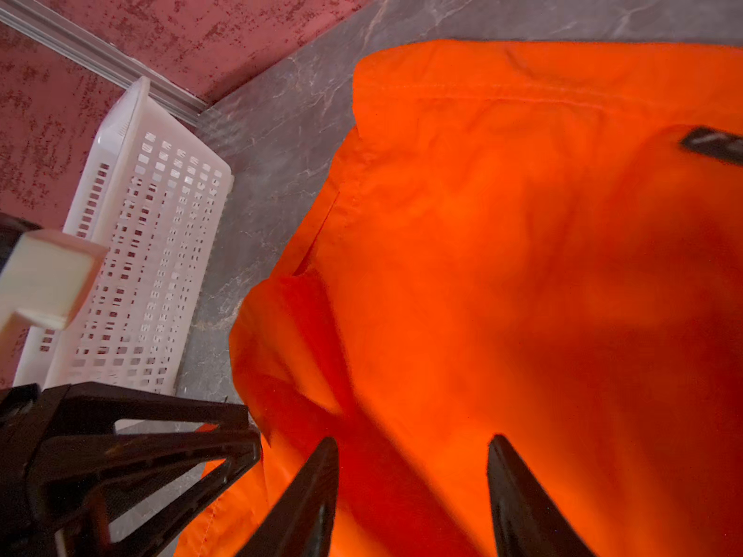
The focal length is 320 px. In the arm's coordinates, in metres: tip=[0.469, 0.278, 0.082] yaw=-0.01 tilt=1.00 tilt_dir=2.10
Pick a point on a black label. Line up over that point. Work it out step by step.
Black label: at (738, 147)
Spot straight below the gripper: (489, 434)
Error right in the picture ~ 0.101 m
Error up in the picture ~ 0.092 m
Picture right, in the arm's axes = (cos(yaw), sin(yaw)) = (cos(-0.01), sin(-0.01)) = (1.000, -0.010)
Picture up, in the arm's axes = (-sin(yaw), cos(yaw)) = (0.010, 1.000)
Move = error right * picture right + error up * picture up = 0.101 * (1.000, -0.010) + 0.092 * (0.010, 1.000) = (0.102, 0.091) m
Target = tip + move = (0.469, 0.278) + (0.102, 0.091) = (0.571, 0.369) m
Distance to move = sqrt(0.102**2 + 0.091**2) = 0.137 m
Lined up before the move (within 0.02 m)? 0.137 >= 0.02, so no
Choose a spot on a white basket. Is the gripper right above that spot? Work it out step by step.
White basket: at (154, 186)
Spot straight below the gripper: (489, 434)
Error right in the picture ~ -0.297 m
Error up in the picture ~ 0.198 m
Picture right, in the arm's axes = (cos(yaw), sin(yaw)) = (cos(-0.01), sin(-0.01)) = (1.000, -0.010)
Picture up, in the arm's axes = (-sin(yaw), cos(yaw)) = (0.010, 1.000)
Move = error right * picture right + error up * picture up = -0.297 * (1.000, -0.010) + 0.198 * (0.010, 1.000) = (-0.295, 0.201) m
Target = tip + move = (0.469, 0.278) + (-0.295, 0.201) = (0.174, 0.479) m
Distance to move = sqrt((-0.295)**2 + 0.201**2) = 0.357 m
Lined up (within 0.02 m)? 0.357 >= 0.02, so no
